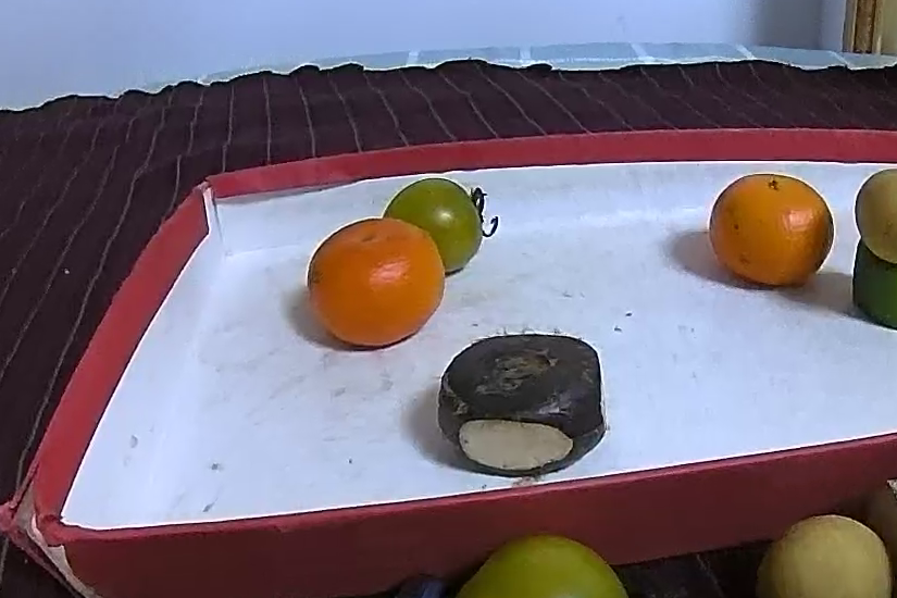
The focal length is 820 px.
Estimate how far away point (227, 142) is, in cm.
43.1
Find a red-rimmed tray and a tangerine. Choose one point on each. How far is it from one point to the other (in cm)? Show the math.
Red-rimmed tray: pixel (219, 458), depth ≈ 21.0 cm
Tangerine: pixel (375, 276), depth ≈ 23.8 cm
Gap across the image ≈ 6.5 cm
Depth gap = 23.8 − 21.0 = 2.8 cm
Straight-line distance = √(gap across the image² + depth gap²) = √(6.5² + 2.8²) = 7.1 cm
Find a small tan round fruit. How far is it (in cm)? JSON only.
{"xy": [829, 571], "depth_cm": 14.8}
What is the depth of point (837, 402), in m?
0.22
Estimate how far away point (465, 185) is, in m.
0.31
